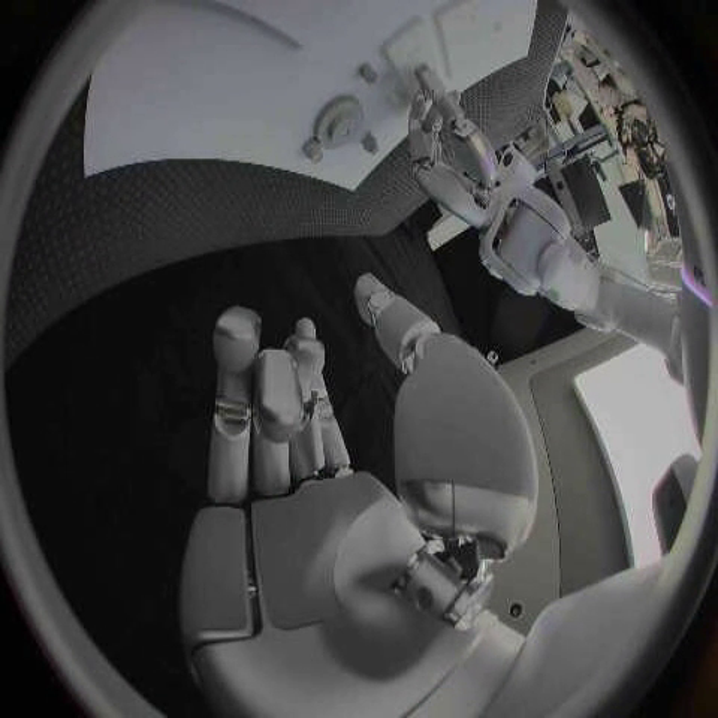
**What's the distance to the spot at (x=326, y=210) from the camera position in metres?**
0.364 metres.

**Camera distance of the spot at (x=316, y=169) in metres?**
0.237 metres.

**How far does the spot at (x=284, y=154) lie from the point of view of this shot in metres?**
0.181 metres.

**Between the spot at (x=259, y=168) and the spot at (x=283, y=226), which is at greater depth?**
The spot at (x=283, y=226).

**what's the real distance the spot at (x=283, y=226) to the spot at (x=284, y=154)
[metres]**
0.147 metres.

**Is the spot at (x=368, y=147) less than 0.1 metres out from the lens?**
No.

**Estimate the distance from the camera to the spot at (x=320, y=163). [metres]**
0.231 metres.

